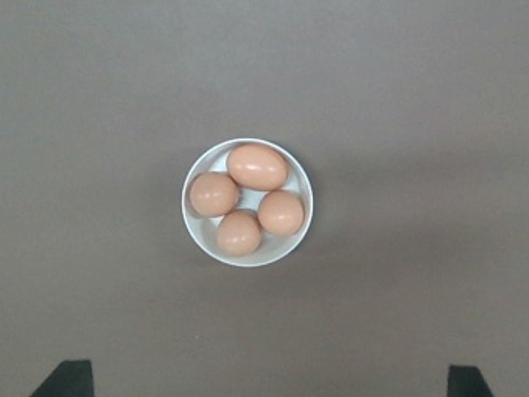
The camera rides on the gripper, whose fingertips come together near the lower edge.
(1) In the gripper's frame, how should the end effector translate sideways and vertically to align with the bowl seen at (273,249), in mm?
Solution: Left by 26 millimetres, down by 70 millimetres
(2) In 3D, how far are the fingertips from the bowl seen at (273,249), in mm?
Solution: 399 millimetres
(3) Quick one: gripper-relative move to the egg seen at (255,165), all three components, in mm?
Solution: Left by 40 millimetres, up by 10 millimetres, forward by 387 millimetres
